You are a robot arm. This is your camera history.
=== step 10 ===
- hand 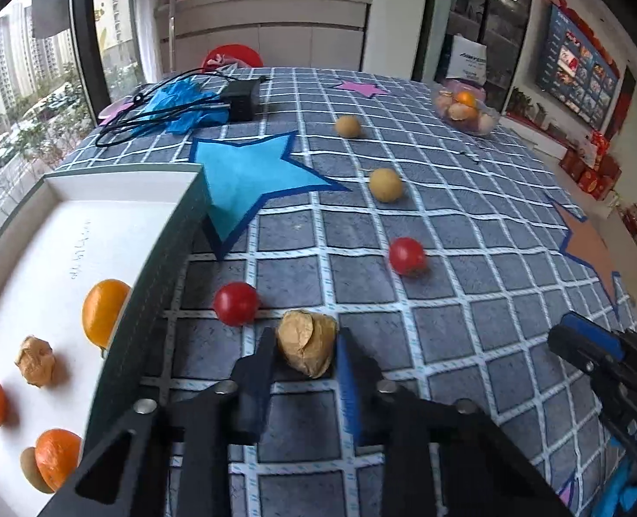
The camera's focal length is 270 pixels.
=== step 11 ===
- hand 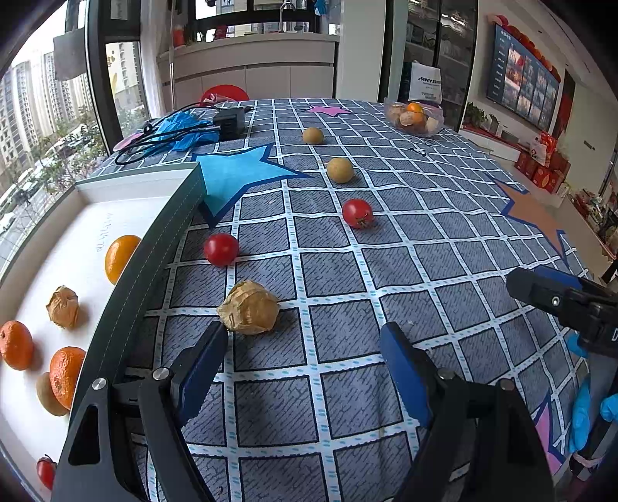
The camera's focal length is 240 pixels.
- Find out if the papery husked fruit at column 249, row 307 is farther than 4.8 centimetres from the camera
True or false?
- true
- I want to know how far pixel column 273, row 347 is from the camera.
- roughly 11.5 centimetres
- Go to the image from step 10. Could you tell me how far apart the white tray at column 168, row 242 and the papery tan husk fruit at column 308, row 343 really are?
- roughly 8.9 centimetres
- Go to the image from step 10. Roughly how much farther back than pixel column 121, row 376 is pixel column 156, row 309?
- roughly 3.4 centimetres
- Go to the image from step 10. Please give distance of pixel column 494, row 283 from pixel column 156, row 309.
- roughly 21.2 centimetres
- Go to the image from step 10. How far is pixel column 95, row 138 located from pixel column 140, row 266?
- roughly 29.2 centimetres
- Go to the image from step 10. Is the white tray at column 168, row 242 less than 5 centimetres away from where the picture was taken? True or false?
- false
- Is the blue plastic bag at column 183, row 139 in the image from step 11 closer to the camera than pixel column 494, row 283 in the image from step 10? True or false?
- false
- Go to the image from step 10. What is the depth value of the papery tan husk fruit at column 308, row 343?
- roughly 10.5 centimetres
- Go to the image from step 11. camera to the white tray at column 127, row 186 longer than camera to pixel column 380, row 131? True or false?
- false
